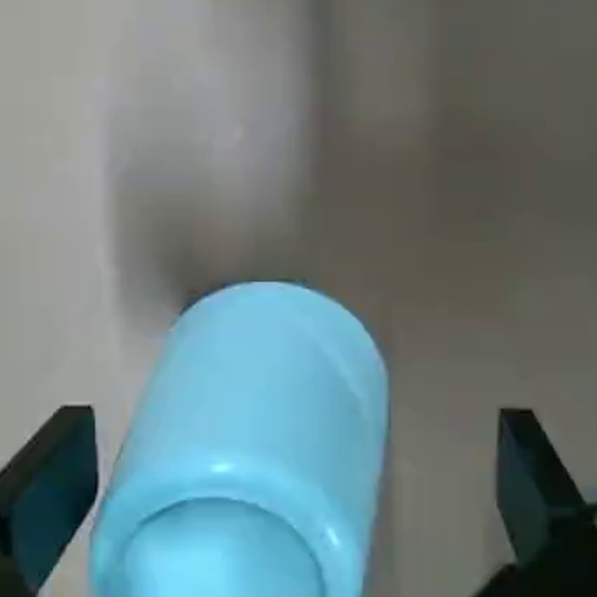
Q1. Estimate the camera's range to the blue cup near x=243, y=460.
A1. approximately 13 cm

